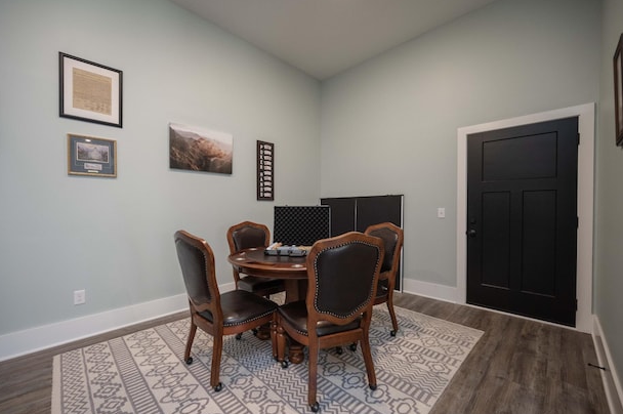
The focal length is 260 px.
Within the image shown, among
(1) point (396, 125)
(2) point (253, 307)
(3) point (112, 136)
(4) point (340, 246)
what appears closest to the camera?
(4) point (340, 246)

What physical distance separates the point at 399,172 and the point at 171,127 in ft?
9.78

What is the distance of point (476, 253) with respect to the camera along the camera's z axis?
310 centimetres

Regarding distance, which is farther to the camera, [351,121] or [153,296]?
[351,121]

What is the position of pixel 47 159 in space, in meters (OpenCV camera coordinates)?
(-2.22, -0.40, 2.14)

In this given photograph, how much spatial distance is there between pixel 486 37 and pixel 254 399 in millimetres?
4176

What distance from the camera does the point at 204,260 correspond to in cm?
157

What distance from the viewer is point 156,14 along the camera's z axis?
2.77m

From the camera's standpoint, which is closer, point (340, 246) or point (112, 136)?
point (340, 246)

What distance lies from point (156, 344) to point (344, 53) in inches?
170

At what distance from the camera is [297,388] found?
5.43ft

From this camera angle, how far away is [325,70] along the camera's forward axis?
4.41 m

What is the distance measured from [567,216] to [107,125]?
4.51 m

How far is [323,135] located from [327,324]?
148 inches

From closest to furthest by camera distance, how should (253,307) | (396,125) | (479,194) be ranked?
(253,307), (479,194), (396,125)

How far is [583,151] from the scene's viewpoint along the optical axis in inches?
98.7

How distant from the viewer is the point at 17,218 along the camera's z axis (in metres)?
2.02

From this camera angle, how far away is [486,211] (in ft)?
9.96

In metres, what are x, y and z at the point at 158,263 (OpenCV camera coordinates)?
(-1.68, 0.62, 2.78)

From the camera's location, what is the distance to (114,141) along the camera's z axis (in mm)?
2478

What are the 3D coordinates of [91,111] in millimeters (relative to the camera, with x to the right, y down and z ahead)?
(-2023, -879, 2353)

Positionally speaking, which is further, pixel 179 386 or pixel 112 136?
pixel 112 136

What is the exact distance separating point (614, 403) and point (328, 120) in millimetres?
4368
